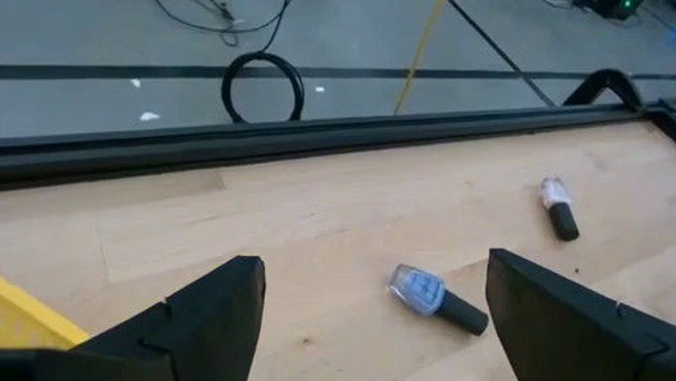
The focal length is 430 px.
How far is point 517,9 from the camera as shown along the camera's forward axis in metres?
3.372

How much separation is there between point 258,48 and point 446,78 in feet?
3.284

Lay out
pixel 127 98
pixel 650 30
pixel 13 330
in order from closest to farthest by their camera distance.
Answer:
pixel 13 330
pixel 127 98
pixel 650 30

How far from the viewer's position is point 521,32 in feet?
10.101

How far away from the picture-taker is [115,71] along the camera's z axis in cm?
148.9

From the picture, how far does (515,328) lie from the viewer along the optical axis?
0.091 meters

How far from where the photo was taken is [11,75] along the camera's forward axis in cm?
132.0

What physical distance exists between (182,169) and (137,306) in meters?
0.091

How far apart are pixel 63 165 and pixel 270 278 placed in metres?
0.127

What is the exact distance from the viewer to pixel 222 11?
77.33 inches

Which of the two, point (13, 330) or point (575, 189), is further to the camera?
point (575, 189)

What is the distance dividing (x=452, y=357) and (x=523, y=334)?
0.178m

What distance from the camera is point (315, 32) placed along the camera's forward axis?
2130mm

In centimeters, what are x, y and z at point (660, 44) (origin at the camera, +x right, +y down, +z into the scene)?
(314.0, -142.3, 413.6)

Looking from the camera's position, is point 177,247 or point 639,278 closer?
point 177,247

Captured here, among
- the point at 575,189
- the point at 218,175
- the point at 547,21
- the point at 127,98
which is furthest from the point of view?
the point at 547,21

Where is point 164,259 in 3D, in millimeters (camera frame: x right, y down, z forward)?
(-93, 37, 227)

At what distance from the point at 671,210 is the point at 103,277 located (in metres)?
0.531

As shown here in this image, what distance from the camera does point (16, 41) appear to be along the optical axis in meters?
1.419

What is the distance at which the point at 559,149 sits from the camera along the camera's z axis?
451 mm

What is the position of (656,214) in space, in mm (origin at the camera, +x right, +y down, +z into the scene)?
(328, 24, 438)

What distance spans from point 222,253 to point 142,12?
1854mm

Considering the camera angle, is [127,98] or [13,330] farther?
[127,98]
